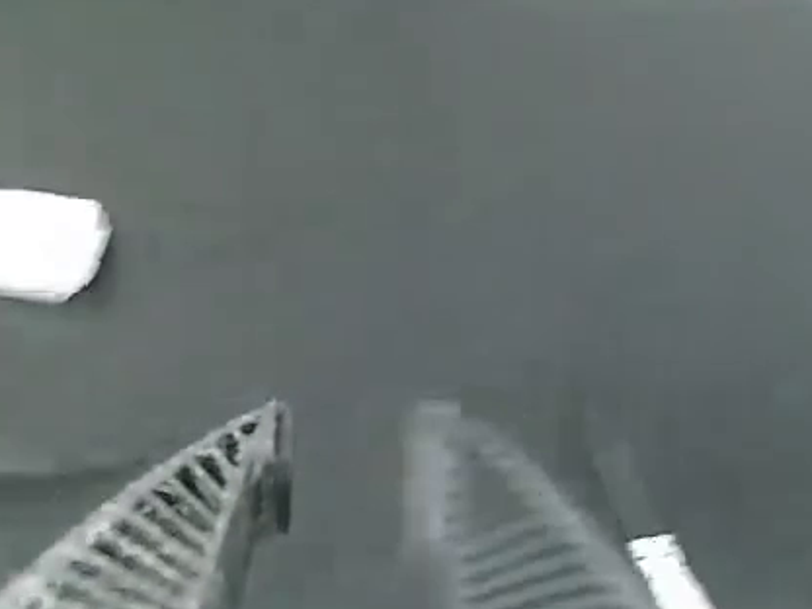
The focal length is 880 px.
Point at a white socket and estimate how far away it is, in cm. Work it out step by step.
Position in the image: (22, 243)
Edges: (8, 298), (24, 190)
Apparent size = √((24 − 8)² + (298 − 190)²) = 109 px
Actual size ≈ 4.3 cm
Depth = focal length × actual size ÷ apparent size = 880 × 4.3 ÷ 109 = 34.7 cm
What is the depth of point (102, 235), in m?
0.350
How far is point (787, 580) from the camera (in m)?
0.322
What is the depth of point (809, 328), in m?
0.375
